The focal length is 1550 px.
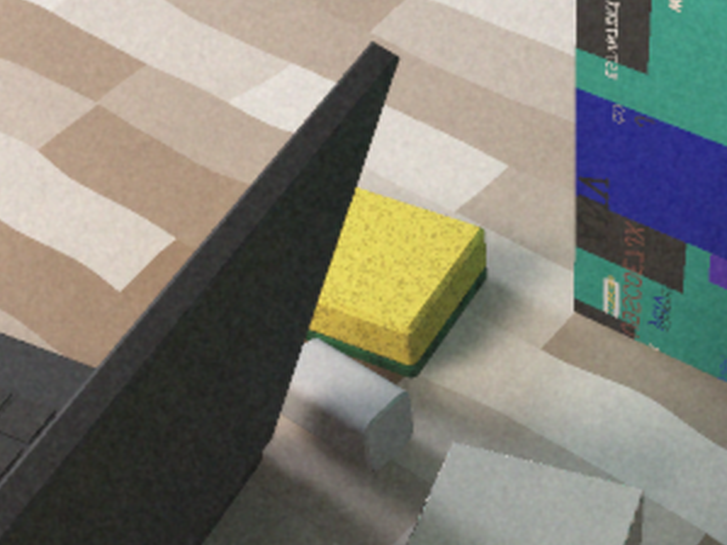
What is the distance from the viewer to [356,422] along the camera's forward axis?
509 mm

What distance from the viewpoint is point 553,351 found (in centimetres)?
55.5

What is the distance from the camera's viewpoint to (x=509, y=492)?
0.474 metres

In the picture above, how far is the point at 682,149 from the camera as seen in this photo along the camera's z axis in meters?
0.481

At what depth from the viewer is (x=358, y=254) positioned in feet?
1.847
